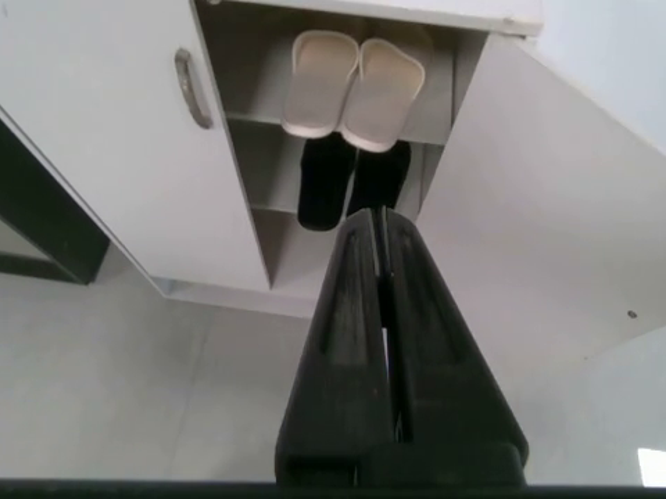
- Measure how far the spot at pixel (65, 430) and the spot at pixel (278, 222) are from each other. [centimeters] Tell me briefly.
- Estimated: 66.4 centimeters.
- What depth would a depth sensor at the camera report for the spot at pixel (616, 388) in centimeters? Tell me briefly.
- 101.5 centimeters or so.
- how far the spot at pixel (616, 388) from the spot at pixel (317, 262)
[centimeters] Tell me briefly.
- About 74.5 centimeters apart.
- What's the range from the camera to the spot at pixel (555, 397) in centimeters? Answer in a sentence.
- That's 101.2 centimeters.
